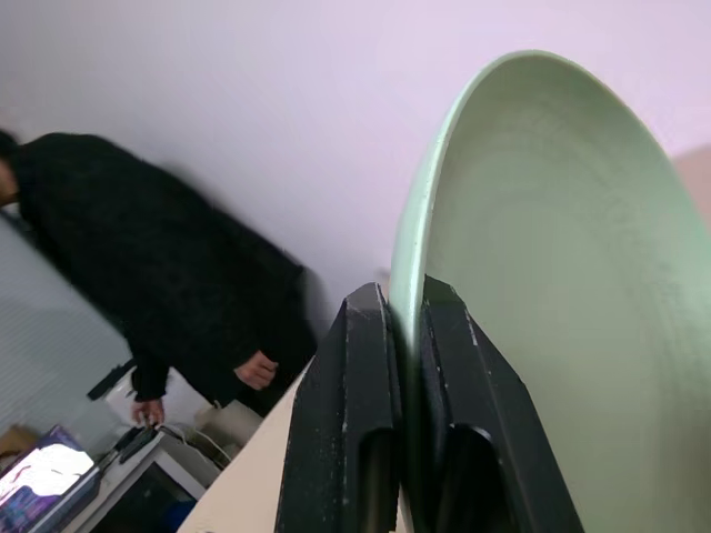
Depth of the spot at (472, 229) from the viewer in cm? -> About 13.0 cm
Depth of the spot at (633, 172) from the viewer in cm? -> About 17.8 cm
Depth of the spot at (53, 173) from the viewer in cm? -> About 87.6 cm
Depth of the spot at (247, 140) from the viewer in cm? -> About 94.5 cm
